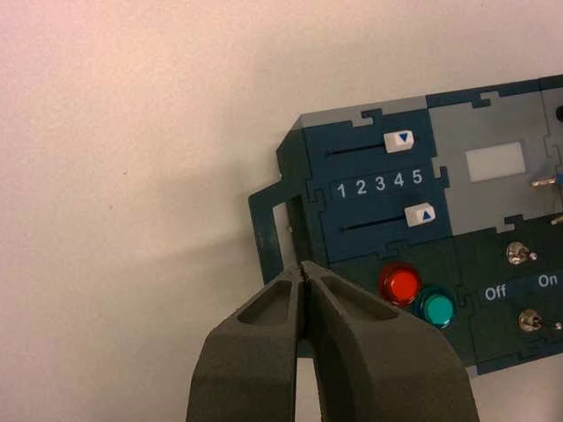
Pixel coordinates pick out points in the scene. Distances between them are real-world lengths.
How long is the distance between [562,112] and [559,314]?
0.526ft

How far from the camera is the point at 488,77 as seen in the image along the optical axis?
39.5cm

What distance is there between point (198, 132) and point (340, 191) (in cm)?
15.1

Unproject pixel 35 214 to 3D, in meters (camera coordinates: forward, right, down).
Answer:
(0.327, -0.215, 0.004)

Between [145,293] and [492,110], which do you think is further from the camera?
[145,293]

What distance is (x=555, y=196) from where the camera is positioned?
30.5 centimetres

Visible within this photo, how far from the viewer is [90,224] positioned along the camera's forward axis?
0.334m

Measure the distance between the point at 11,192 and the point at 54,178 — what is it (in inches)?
1.45

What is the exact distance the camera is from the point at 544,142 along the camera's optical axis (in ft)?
1.003

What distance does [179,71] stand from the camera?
0.348m

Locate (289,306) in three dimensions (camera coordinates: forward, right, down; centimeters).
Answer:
(10.1, 0.2, 2.5)

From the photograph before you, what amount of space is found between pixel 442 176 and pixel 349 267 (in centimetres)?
10.1

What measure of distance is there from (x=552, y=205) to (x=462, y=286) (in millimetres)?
101

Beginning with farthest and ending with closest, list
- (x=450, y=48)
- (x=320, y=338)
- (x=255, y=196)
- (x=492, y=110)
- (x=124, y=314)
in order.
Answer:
(x=450, y=48) > (x=124, y=314) > (x=492, y=110) > (x=255, y=196) > (x=320, y=338)

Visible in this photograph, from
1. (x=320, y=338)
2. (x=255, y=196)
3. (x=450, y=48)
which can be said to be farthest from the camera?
(x=450, y=48)

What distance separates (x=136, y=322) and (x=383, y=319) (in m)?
0.301

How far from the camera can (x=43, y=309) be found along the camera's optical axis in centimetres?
32.7

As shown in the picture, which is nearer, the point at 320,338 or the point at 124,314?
the point at 320,338

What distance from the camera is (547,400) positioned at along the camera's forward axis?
39.5 cm

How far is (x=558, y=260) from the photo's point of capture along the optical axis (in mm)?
303

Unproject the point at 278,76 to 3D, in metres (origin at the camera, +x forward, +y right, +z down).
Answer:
(0.362, -0.003, -0.128)

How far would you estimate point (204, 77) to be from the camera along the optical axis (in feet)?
1.154
